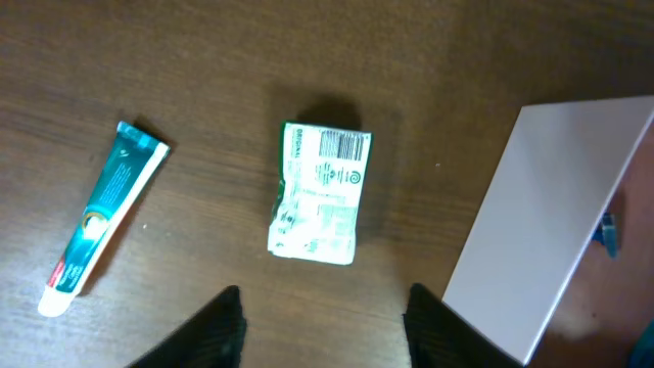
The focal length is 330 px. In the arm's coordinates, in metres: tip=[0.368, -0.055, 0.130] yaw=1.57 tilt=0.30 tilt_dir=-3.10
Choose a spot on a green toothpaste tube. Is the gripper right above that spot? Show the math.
Green toothpaste tube: at (139, 152)
Going straight down, the gripper lands at: (328, 212)
Error right in the image ≈ -0.126 m
Error up in the image ≈ 0.034 m
Image right, in the arm's axes = (cos(yaw), sin(yaw)) = (cos(1.57), sin(1.57)) = (0.001, 1.000)
Image up, in the arm's axes = (-sin(yaw), cos(yaw)) = (-1.000, 0.001)
Move = error right * image right + error up * image up = -0.126 * (0.001, 1.000) + 0.034 * (-1.000, 0.001) = (-0.034, -0.126) m
Goal = tip + move = (0.368, -0.055) + (-0.034, -0.126) = (0.334, -0.181) m
Distance to move = sqrt((-0.034)^2 + (-0.126)^2) = 0.131 m
Lined up (within 0.02 m)? 0.131 >= 0.02, so no
